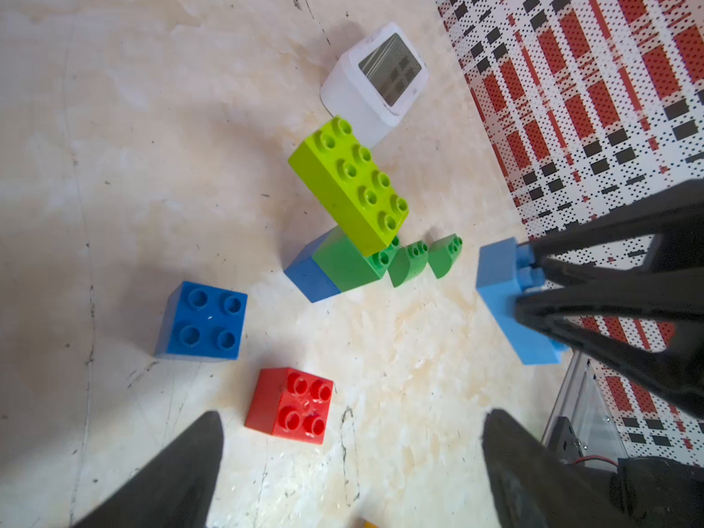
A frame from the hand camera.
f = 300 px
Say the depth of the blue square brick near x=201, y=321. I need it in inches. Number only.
5.6
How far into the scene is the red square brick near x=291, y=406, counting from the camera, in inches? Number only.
6.3
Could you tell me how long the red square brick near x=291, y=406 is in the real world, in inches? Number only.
1.8
